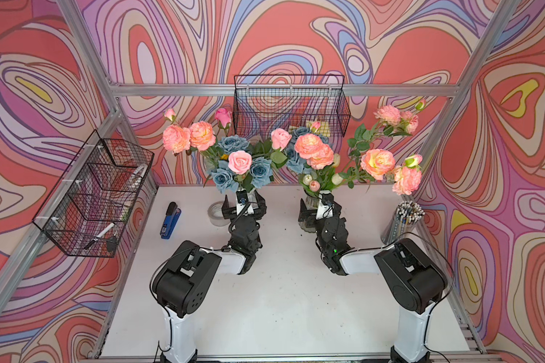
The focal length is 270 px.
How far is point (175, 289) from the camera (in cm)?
51.3
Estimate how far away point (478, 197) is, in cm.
84.9
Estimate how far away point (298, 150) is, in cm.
74.0
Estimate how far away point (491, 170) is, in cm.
79.9
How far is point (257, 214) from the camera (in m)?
0.85
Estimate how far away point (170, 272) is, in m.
0.54
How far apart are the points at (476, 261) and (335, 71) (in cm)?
78.1
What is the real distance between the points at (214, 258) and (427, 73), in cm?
92.7
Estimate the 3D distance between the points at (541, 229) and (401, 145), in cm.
57.3
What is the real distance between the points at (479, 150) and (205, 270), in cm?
90.8
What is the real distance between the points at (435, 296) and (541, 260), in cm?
35.9
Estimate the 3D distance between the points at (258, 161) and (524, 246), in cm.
73.7
